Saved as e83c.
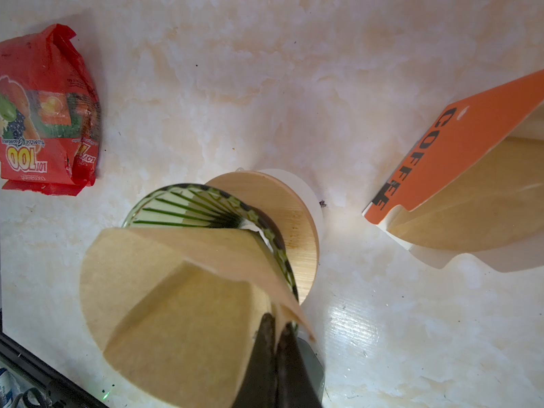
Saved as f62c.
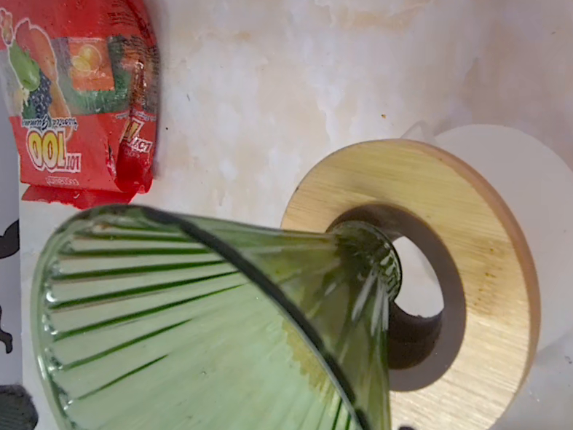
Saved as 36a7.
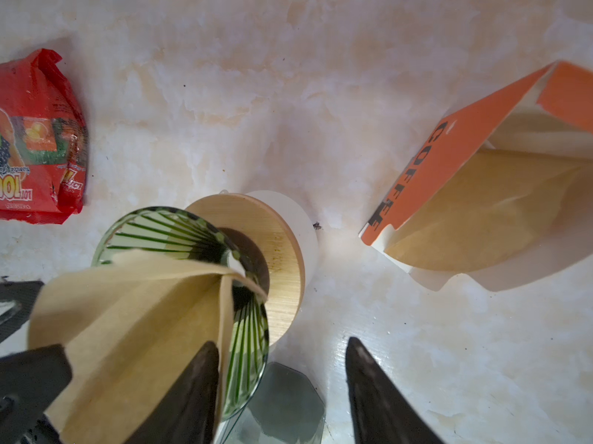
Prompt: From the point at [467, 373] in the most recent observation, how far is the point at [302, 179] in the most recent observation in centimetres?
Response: 21.1

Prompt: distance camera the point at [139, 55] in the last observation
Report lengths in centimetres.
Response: 26.1

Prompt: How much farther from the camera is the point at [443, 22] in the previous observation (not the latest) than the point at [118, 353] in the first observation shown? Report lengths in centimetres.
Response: 12.0

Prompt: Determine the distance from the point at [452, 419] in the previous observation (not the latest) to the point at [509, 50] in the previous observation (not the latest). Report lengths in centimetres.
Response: 15.4

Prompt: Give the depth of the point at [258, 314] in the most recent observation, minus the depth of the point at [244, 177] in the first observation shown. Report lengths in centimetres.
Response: -4.4

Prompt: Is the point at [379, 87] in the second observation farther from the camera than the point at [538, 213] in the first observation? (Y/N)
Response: Y

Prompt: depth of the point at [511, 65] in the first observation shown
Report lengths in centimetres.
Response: 16.9

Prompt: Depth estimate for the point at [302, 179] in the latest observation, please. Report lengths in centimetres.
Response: 23.8

